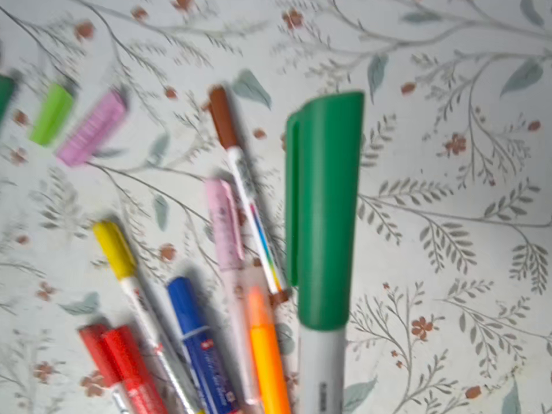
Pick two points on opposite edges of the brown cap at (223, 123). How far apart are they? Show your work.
True size ≈ 4.0 cm
Opposite edges: (214, 86), (229, 147)
Size in the image = √((229 − 214)² + (147 − 86)²) = 63 px
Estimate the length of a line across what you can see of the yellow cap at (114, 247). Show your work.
True size ≈ 3.8 cm
Opposite edges: (102, 221), (129, 276)
Size in the image = √((129 − 102)² + (276 − 221)²) = 61 px
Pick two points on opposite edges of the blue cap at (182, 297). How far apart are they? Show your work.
True size ≈ 3.4 cm
Opposite edges: (175, 277), (195, 330)
Size in the image = √((195 − 175)² + (330 − 277)²) = 57 px
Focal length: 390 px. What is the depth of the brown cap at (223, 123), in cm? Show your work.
Distance = focal length × true size / size in the image = 390 × 4.0 / 63 = 24.8 cm
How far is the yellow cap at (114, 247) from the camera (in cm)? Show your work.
Distance = focal length × true size / size in the image = 390 × 3.8 / 61 = 24.3 cm
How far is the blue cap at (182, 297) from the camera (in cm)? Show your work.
Distance = focal length × true size / size in the image = 390 × 3.4 / 57 = 23.3 cm
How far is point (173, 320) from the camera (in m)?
0.256
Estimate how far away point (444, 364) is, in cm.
24.2
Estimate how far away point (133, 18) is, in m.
0.278
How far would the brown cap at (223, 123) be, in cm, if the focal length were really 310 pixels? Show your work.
Distance = focal length × true size / size in the image = 310 × 4.0 / 63 = 19.7 cm
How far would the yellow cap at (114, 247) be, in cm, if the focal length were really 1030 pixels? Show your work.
Distance = focal length × true size / size in the image = 1030 × 3.8 / 61 = 64.2 cm
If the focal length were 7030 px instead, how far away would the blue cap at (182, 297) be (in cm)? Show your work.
Distance = focal length × true size / size in the image = 7030 × 3.4 / 57 = 419.3 cm
